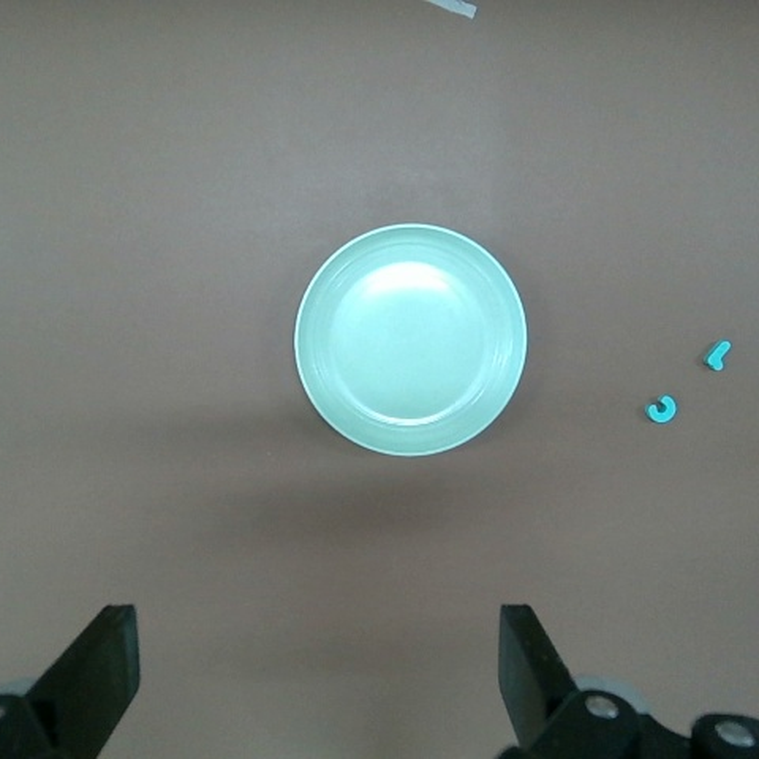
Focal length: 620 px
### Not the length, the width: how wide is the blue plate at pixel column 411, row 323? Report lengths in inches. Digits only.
7.7

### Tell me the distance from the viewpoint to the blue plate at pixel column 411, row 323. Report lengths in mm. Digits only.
535

